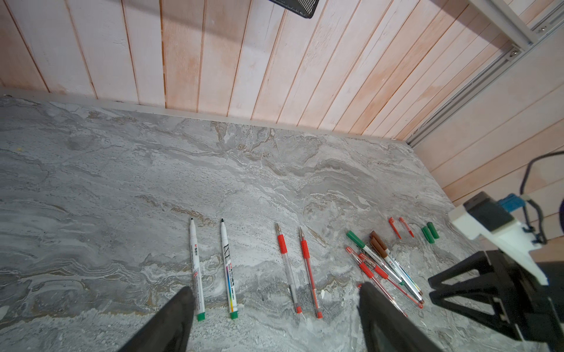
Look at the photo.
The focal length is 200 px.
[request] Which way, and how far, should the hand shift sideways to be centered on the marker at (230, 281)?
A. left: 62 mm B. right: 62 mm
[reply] A. left: 62 mm
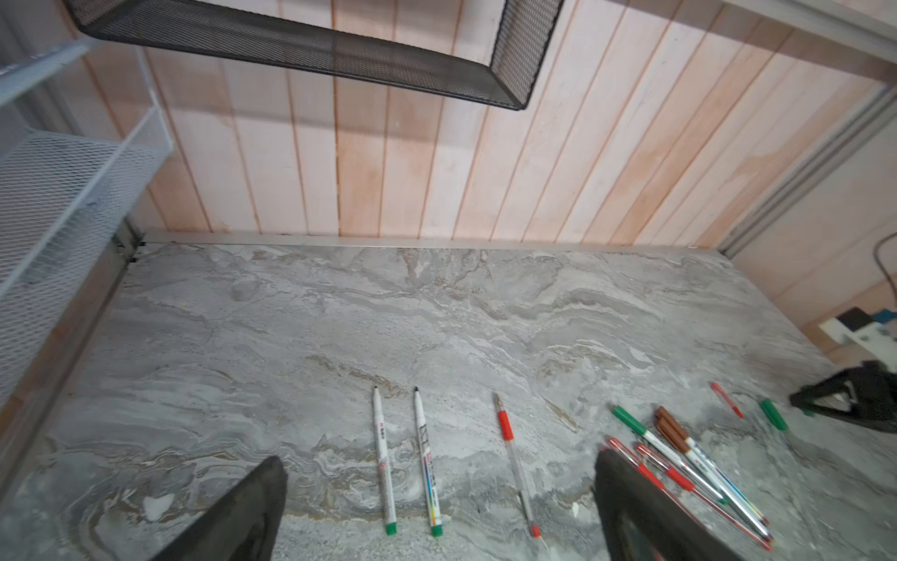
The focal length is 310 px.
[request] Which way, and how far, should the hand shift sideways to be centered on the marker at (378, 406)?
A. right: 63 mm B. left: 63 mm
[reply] B. left: 63 mm
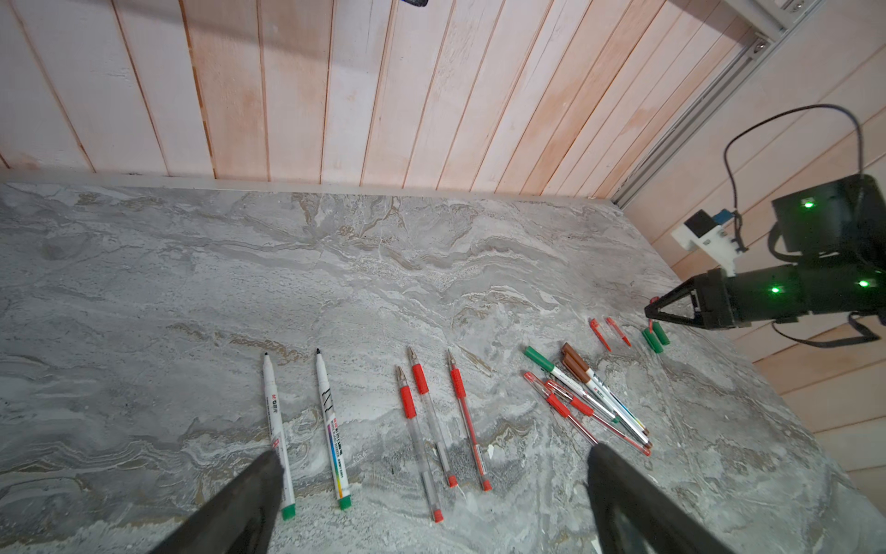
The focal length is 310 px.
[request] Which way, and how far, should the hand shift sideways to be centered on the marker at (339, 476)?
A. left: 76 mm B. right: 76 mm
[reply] A. left: 76 mm
